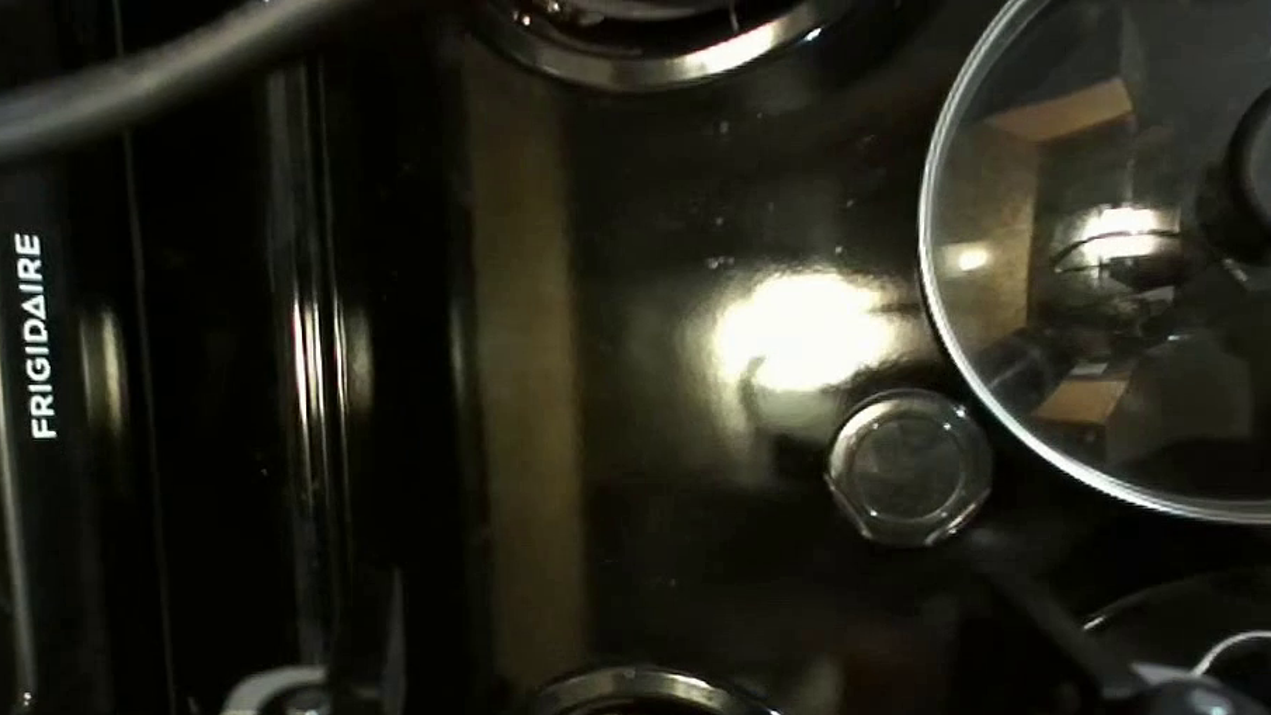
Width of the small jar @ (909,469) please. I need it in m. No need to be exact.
It measures about 0.04 m.
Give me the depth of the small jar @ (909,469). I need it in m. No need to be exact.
0.29 m or so.
